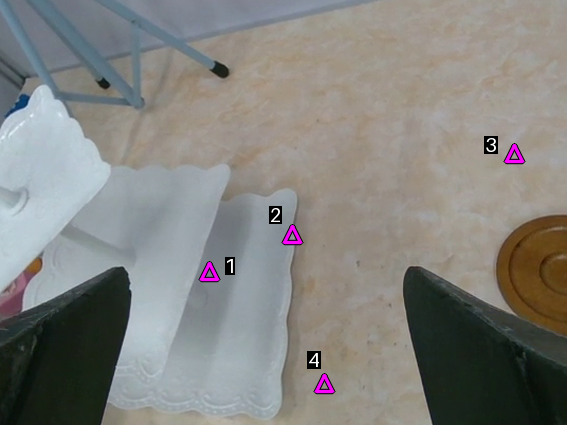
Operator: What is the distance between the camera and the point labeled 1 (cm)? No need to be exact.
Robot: ~54 cm.
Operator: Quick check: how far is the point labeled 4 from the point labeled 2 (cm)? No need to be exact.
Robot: ~16 cm.
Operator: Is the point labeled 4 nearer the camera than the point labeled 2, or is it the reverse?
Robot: The point labeled 4.
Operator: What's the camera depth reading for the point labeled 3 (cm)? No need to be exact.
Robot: ~47 cm.
